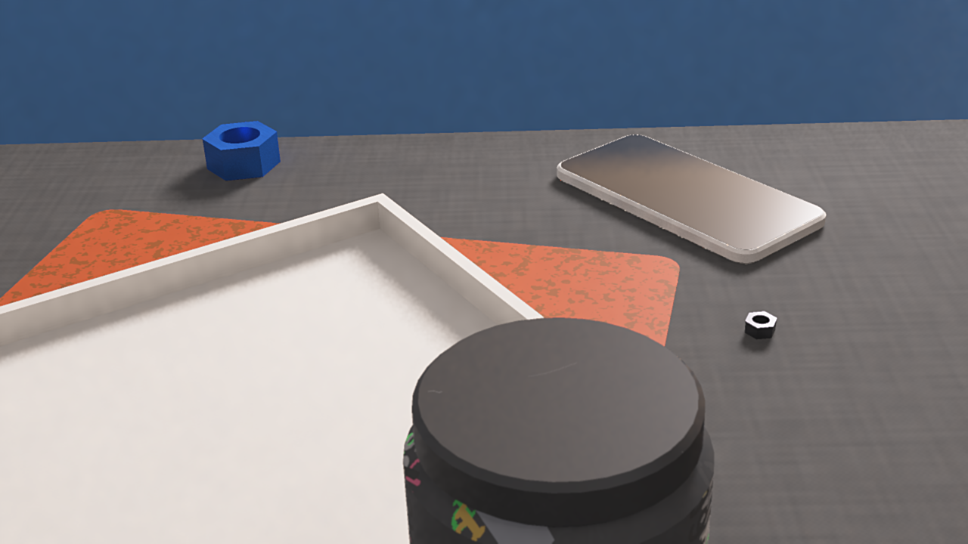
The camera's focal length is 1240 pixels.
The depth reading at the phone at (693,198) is 68.3 cm.
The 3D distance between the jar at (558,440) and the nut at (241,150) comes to 45.1 cm.
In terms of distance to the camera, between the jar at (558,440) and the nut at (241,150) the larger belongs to the nut.
